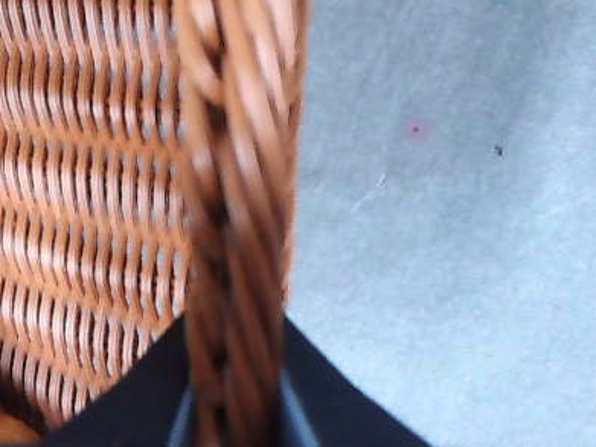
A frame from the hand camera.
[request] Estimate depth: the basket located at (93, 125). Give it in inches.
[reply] 6.7 inches
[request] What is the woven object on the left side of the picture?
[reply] A wicker basket
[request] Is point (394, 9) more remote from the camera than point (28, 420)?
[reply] yes
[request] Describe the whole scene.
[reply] A brown wicker item with a thick braided edge fills the left part of the view, and the braid is blurry because it is close to the camera. To the right is a pale blue-grey surface with a small pinkish spot, a dark speck and a thin whitish mark. Dark, angled parts that look like the gripper show at the bottom edge.
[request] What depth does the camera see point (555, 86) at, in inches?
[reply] 12.3 inches
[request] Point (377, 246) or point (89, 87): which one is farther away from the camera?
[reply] point (377, 246)
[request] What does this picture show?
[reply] It shows a close-up of a brown woven wicker basket against a pale blue-grey surface, with dark gripper parts at the bottom.
